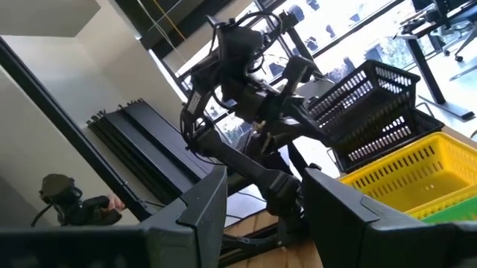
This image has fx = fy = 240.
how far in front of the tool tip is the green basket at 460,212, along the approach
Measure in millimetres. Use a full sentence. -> Counting only the direction the gripper points, the green basket at 460,212 is ahead of the jaw tips by 92 millimetres.
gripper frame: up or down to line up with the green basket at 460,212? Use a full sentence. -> To aim directly at the green basket at 460,212, the end effector must shift, in its own frame, down.
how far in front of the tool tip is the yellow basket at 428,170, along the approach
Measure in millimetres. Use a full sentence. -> Counting only the direction the gripper points, the yellow basket at 428,170 is ahead of the jaw tips by 209 millimetres.
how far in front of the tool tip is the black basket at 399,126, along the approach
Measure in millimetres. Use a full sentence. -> Counting only the direction the gripper points, the black basket at 399,126 is ahead of the jaw tips by 330 millimetres.
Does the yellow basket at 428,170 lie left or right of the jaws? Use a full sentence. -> With the gripper as reference, the yellow basket at 428,170 sits to the right.
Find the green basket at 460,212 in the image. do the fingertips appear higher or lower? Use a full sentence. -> The fingertips are higher in the image.
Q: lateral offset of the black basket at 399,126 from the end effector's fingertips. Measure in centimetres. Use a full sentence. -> The TCP must translate sideways to align with the black basket at 399,126, by 28.0 centimetres to the right.
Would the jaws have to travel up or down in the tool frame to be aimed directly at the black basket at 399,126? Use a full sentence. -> To aim directly at the black basket at 399,126, the end effector must shift, in its own frame, down.
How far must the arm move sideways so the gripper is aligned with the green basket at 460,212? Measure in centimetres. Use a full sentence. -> The off-center distance of the green basket at 460,212 from the gripper centerline is 19.6 centimetres to the right.
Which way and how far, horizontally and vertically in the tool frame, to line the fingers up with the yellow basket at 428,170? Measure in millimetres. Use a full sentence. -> The sideways and vertical offset from the gripper's axis to the yellow basket at 428,170 is 254 millimetres to the right and 115 millimetres down.
